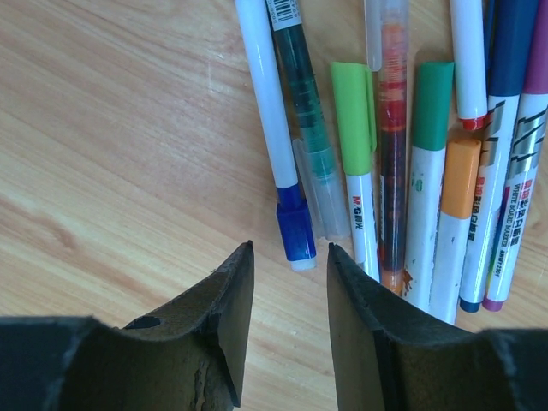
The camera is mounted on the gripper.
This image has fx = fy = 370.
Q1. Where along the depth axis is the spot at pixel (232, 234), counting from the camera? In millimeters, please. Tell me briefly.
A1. From the viewpoint of this photo, the spot at pixel (232, 234) is 166mm away.

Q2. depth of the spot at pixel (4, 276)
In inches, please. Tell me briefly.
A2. The spot at pixel (4, 276) is at a depth of 7.2in.

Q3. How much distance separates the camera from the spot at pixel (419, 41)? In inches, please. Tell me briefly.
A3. The spot at pixel (419, 41) is at a depth of 5.0in.

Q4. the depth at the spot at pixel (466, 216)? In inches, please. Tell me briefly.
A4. From the viewpoint of this photo, the spot at pixel (466, 216) is 5.7in away.

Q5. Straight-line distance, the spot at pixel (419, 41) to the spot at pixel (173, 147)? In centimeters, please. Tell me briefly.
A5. Between the spot at pixel (419, 41) and the spot at pixel (173, 147), the distance is 10.0cm.

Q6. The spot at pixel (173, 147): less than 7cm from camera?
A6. nope

